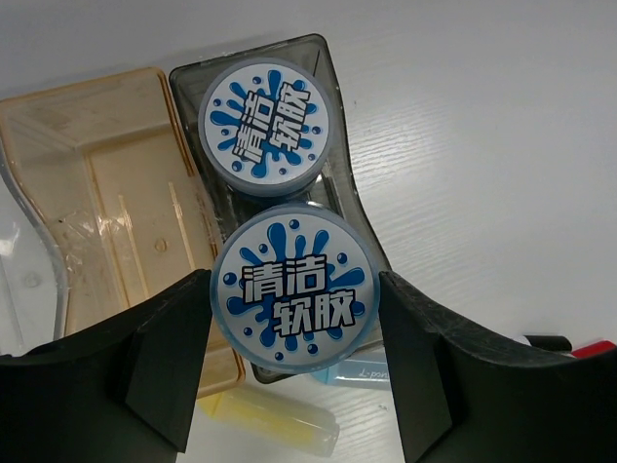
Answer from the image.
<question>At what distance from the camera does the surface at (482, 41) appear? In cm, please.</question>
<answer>around 26.0 centimetres</answer>
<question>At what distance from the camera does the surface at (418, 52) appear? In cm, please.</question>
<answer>around 25.7 centimetres</answer>
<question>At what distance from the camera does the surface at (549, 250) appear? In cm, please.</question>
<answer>around 25.9 centimetres</answer>
